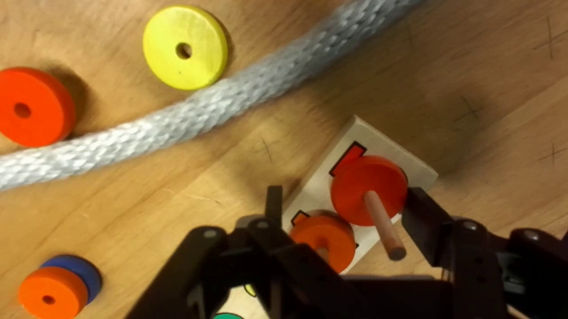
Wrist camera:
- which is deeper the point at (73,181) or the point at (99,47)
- The point at (73,181)
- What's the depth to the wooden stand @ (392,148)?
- 6.3 inches
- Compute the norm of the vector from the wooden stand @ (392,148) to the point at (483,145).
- 2.0 inches
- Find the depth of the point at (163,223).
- 7.6 inches
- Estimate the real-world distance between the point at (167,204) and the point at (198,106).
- 2.7 inches
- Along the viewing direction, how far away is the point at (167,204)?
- 7.4 inches
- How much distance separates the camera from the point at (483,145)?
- 6.7 inches
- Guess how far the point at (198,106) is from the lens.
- 6.0 inches
